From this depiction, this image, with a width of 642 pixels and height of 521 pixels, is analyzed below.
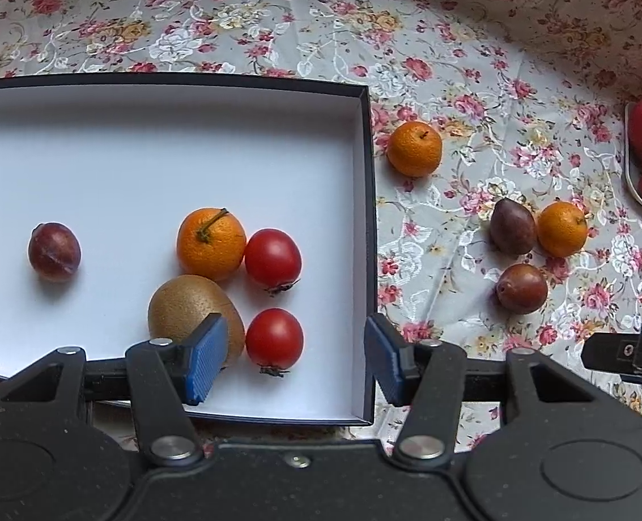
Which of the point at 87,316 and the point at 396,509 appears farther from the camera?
the point at 87,316

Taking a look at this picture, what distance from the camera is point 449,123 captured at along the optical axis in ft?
1.07

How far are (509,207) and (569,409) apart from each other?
0.24 m

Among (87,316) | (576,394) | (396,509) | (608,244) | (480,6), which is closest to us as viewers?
(396,509)

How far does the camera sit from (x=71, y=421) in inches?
2.43

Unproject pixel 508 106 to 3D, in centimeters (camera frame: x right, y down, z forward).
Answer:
(17.3, -13.6, 34.1)

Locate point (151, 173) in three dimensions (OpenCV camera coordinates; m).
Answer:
(-0.118, -0.060, 0.275)

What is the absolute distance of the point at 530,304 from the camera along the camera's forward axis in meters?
0.26

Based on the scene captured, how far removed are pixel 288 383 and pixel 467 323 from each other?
12.7cm

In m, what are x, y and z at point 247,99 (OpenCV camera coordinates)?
(-0.051, -0.112, 0.279)

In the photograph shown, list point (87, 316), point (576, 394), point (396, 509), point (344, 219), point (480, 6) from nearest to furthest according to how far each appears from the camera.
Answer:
point (396, 509) → point (576, 394) → point (87, 316) → point (344, 219) → point (480, 6)

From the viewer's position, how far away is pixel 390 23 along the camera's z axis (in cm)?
35.4

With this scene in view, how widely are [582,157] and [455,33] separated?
175 mm

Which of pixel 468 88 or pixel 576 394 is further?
pixel 468 88

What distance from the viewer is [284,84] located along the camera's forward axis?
0.883 ft

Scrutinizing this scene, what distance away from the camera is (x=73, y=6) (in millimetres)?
312

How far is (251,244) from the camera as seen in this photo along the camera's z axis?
0.25 meters

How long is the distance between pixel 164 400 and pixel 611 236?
0.39 m

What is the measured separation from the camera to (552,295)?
11.61 inches

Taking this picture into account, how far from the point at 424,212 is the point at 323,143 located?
0.09 meters

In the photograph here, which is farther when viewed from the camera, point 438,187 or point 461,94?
point 461,94

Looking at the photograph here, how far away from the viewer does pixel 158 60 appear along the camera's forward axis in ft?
1.01

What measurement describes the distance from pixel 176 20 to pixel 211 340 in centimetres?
33.5
